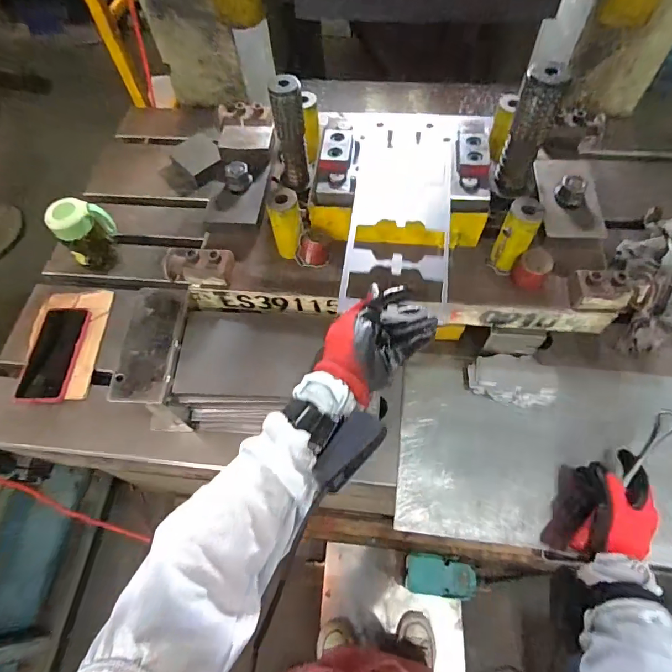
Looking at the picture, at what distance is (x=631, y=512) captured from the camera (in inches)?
18.86

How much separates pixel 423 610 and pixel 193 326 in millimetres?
1100

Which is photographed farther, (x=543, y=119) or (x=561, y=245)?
(x=561, y=245)

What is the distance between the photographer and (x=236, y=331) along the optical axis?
2.020 ft

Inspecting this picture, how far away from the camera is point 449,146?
22.91 inches

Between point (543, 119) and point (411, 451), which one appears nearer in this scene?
point (543, 119)

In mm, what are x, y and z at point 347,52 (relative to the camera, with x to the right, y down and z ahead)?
(54, -1341, 2012)

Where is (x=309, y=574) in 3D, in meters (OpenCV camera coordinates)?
(-0.079, 0.700, 1.250)

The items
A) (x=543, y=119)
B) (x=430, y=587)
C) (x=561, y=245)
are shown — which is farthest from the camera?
(x=430, y=587)

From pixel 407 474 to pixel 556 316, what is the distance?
0.293 m

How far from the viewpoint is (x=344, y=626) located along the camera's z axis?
1.190m

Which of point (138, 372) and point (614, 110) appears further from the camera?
point (614, 110)

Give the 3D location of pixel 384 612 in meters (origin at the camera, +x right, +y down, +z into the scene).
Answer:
(0.141, 0.793, 1.223)

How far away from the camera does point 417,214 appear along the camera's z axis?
0.519m

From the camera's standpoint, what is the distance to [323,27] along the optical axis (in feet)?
5.998

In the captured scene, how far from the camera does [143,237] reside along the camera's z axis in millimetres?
807

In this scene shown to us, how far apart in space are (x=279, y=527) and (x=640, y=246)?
74.2 centimetres

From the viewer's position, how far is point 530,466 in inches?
23.41

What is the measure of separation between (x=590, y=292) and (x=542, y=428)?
0.676ft

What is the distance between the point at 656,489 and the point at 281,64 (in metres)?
1.816

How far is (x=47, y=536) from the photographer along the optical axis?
124.1 centimetres

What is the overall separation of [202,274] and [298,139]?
22.0 centimetres

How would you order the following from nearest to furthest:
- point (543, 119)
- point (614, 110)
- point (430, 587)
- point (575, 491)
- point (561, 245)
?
point (543, 119) < point (575, 491) < point (561, 245) < point (614, 110) < point (430, 587)
